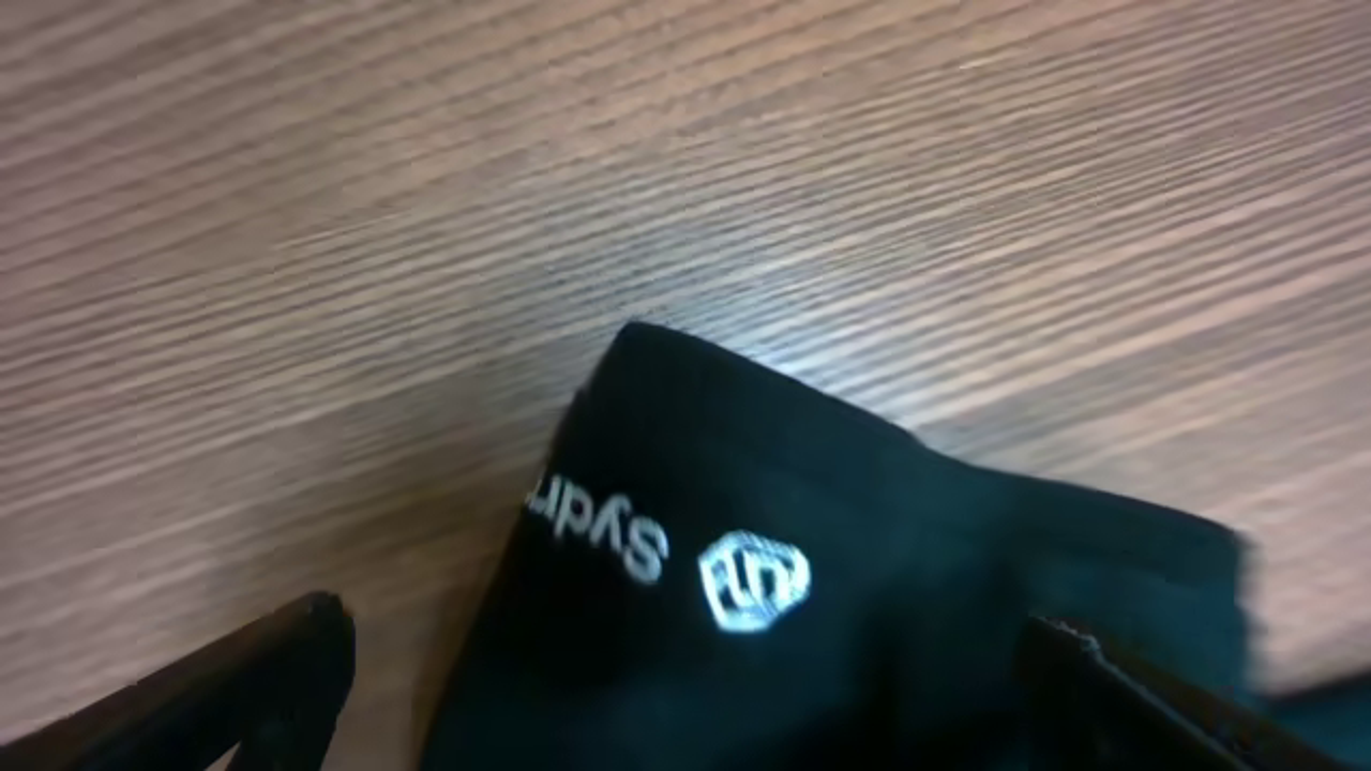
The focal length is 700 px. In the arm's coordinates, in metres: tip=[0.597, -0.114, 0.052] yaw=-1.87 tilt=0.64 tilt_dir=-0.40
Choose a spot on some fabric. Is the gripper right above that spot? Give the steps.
Fabric: pixel (806, 652)
Going straight down, the gripper lands at: (668, 602)
Offset right in the image ≈ 0.027 m
Offset up in the image ≈ -0.010 m
Image right, in the arm's axes = (cos(yaw), sin(yaw)) = (cos(-1.87), sin(-1.87)) = (-0.295, -0.956)
Image up, in the arm's axes = (-sin(yaw), cos(yaw)) = (0.956, -0.295)
Move = offset right · image right + offset up · image up = 0.027 · (-0.295, -0.956) + (-0.010) · (0.956, -0.295) = (-0.018, -0.023) m
Goal = tip + move = (0.597, -0.114) + (-0.018, -0.023) = (0.579, -0.137) m
Distance to move = √((-0.018)² + (-0.023)²) = 0.029 m
Lined up (within 0.02 m)? 0.029 ≥ 0.02, so no
